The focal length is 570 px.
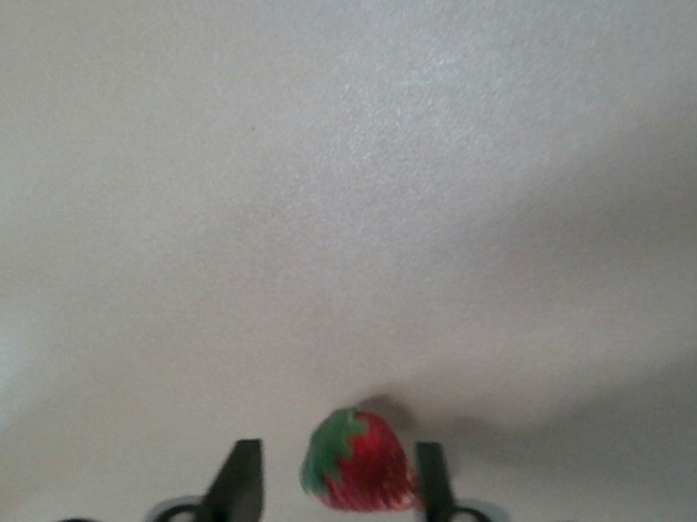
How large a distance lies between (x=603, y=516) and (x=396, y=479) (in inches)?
2.52

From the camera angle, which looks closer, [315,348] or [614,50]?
[614,50]

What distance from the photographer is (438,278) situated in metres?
0.172

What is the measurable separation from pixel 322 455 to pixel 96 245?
12.3 centimetres

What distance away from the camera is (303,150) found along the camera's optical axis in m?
0.182

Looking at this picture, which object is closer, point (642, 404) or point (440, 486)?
point (440, 486)

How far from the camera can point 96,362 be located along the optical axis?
0.779 ft

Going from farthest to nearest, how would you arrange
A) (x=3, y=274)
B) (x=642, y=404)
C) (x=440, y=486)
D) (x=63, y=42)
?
(x=3, y=274) → (x=63, y=42) → (x=642, y=404) → (x=440, y=486)

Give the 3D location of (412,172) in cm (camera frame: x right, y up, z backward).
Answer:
(1.9, 2.7, -16.9)

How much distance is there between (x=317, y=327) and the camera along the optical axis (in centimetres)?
19.2

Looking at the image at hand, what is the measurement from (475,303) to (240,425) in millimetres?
103

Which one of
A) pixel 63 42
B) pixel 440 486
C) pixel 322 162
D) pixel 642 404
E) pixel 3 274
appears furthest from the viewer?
pixel 3 274

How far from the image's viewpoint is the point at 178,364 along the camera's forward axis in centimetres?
22.0

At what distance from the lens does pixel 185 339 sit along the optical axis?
21.6cm

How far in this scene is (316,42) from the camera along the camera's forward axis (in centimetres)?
17.3

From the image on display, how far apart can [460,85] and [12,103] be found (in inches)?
7.00

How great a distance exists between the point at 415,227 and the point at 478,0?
66mm

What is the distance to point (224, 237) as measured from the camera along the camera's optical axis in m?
0.200

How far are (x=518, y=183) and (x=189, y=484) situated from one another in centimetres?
17.5

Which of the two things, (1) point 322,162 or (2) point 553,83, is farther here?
(1) point 322,162

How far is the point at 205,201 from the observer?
0.656 feet

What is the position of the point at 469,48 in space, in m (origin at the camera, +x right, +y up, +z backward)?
(0.034, 0.059, -0.156)

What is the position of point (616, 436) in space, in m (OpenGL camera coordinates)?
(0.078, -0.052, -0.159)
